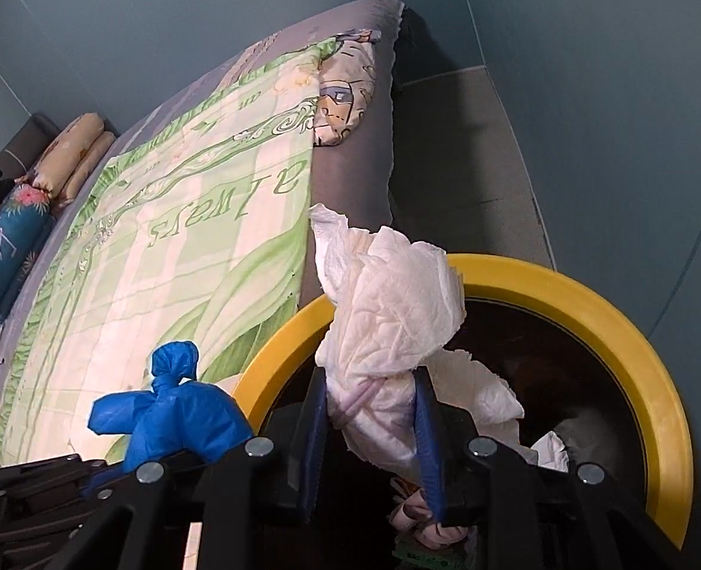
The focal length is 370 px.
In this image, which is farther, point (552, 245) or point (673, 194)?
point (552, 245)

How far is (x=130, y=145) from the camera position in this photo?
1.398 metres

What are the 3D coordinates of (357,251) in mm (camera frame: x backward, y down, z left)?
(-136, -13, -3)

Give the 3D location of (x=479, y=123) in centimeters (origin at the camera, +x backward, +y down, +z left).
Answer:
(-113.7, -56.9, -44.7)

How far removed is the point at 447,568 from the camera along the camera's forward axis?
241 millimetres

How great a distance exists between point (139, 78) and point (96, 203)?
1033 millimetres

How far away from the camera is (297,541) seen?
0.687 feet

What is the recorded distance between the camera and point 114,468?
0.127m

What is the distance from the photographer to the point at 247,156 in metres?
0.573

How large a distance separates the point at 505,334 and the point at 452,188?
0.883 meters

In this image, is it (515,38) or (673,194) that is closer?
(673,194)

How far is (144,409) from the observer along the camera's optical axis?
13.7 centimetres

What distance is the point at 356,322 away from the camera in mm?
115

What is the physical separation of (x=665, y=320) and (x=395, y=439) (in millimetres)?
256

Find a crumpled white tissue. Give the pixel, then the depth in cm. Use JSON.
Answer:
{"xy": [396, 314], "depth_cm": 11.5}

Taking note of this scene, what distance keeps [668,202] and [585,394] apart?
0.492 ft

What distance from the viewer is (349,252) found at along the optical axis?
0.137 m

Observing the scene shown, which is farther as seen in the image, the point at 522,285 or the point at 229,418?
the point at 522,285
